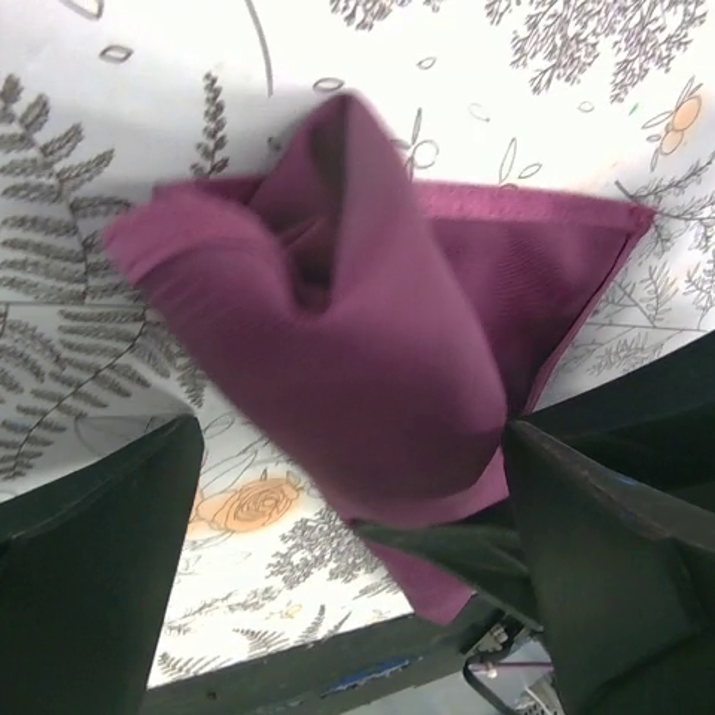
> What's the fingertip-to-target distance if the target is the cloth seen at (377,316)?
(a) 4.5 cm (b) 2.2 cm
a
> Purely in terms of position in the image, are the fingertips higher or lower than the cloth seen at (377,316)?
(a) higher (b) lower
b
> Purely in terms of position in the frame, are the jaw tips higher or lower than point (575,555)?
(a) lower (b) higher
b
